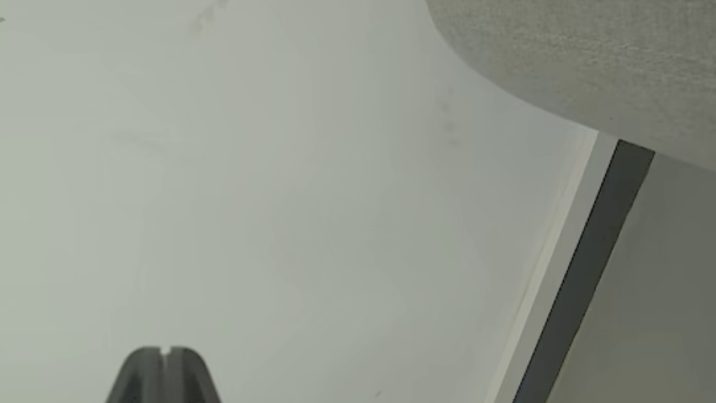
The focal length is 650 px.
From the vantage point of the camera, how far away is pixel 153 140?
54.7cm

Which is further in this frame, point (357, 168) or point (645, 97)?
point (357, 168)

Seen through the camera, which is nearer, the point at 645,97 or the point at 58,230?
the point at 645,97

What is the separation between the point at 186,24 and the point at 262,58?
0.220ft

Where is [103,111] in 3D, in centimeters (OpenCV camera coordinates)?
(-20.9, -7.9, 52.7)

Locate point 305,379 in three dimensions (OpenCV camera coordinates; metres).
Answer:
(-0.051, 0.182, 0.668)

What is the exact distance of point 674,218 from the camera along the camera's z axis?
67.6cm

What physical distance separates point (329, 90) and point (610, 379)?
15.79 inches

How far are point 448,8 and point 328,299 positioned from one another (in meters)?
0.324

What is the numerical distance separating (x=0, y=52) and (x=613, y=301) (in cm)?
61.9

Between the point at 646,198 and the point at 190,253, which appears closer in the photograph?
the point at 190,253

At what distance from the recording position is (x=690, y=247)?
655 mm

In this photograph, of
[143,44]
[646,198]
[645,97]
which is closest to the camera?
[645,97]

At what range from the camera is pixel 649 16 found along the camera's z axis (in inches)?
10.10

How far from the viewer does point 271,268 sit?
0.618m

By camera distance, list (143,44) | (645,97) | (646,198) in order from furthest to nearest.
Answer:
(646,198) > (143,44) > (645,97)

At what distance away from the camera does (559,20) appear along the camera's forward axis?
0.305 meters

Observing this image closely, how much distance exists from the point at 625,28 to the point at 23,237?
0.471 meters

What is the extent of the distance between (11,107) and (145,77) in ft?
0.374

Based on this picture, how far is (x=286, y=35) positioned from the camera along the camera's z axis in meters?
0.560

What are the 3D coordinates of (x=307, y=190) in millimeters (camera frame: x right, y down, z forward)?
(-47, -11, 606)

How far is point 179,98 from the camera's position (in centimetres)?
54.4

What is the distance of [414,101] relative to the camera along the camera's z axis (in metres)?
0.612
